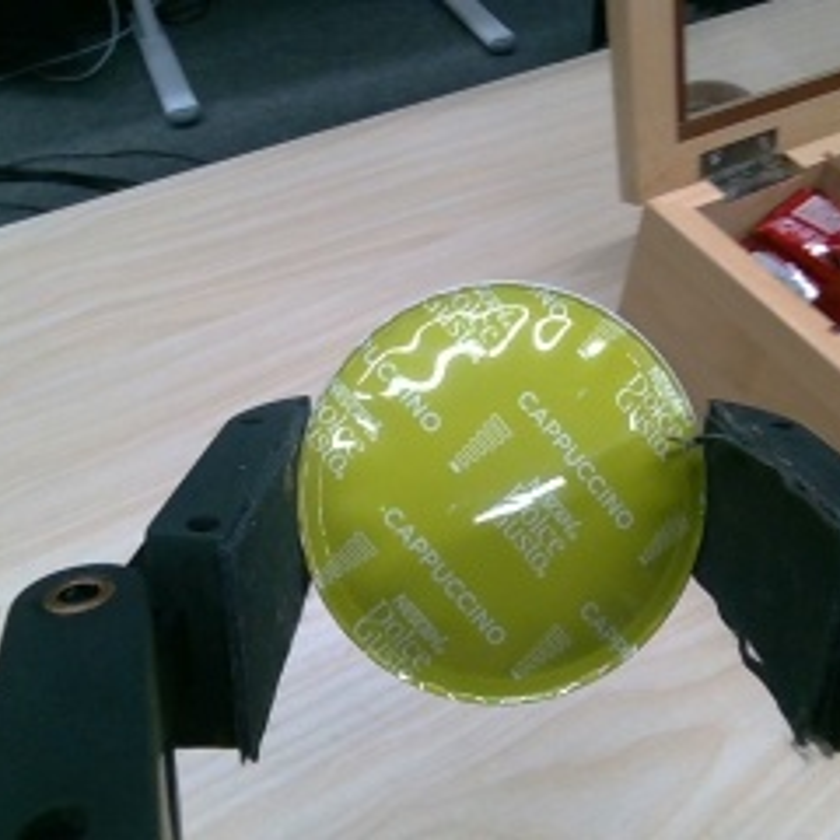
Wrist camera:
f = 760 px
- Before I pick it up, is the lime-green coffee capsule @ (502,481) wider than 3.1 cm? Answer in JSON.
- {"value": true}
